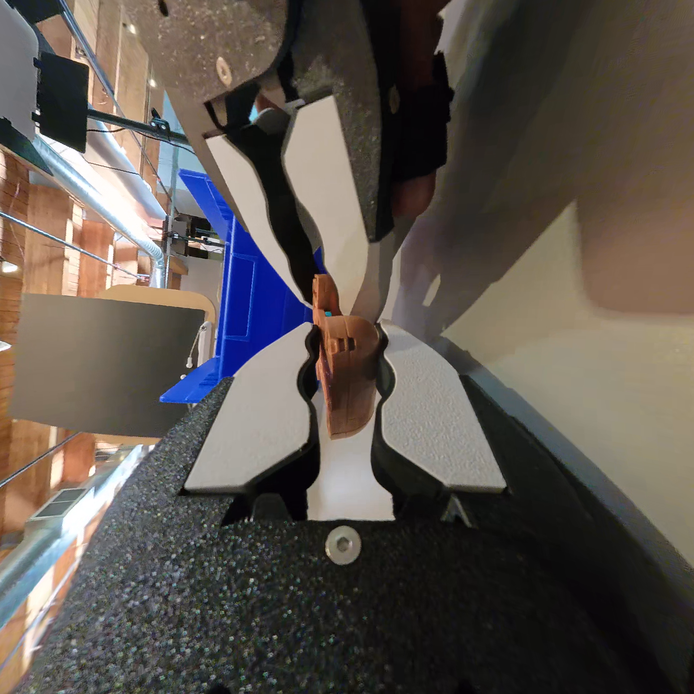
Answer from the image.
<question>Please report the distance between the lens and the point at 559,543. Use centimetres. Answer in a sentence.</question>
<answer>From the lens, the point at 559,543 is about 5.3 cm away.</answer>
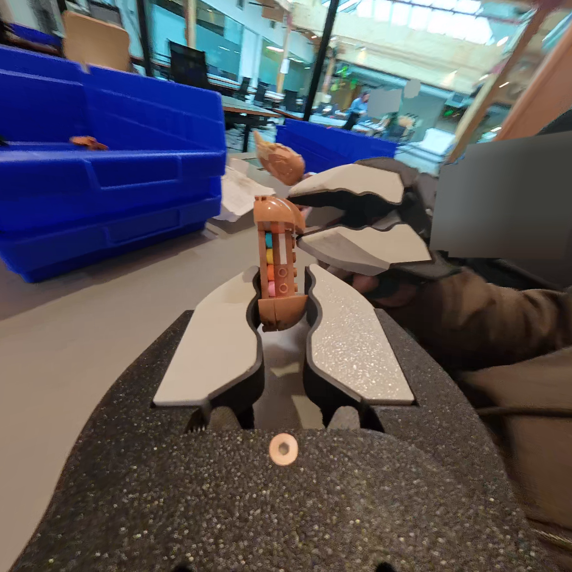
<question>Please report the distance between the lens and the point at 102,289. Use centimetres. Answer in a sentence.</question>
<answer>From the lens, the point at 102,289 is about 21.3 cm away.</answer>
